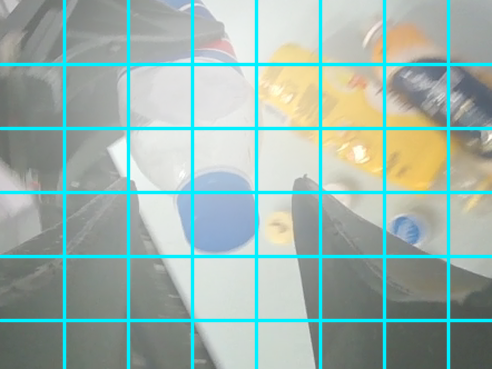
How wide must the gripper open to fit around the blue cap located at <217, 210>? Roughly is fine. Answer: ~0.03 m
